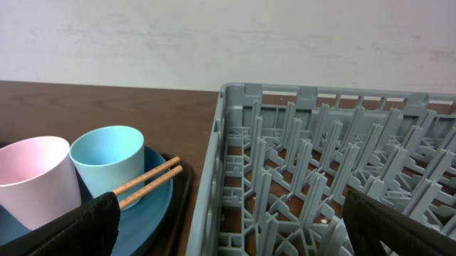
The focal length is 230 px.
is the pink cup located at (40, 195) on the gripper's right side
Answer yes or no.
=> no
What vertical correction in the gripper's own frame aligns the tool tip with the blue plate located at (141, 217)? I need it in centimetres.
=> Go 14.2 cm down.
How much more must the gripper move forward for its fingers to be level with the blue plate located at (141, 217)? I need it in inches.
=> The blue plate located at (141, 217): 5.2 in.
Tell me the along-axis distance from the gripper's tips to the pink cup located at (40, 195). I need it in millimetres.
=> Roughly 101 mm ahead of the tips.
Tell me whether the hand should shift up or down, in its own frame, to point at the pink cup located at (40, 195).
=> Move down.
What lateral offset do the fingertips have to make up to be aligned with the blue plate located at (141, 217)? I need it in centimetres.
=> From here, 10.2 cm left.
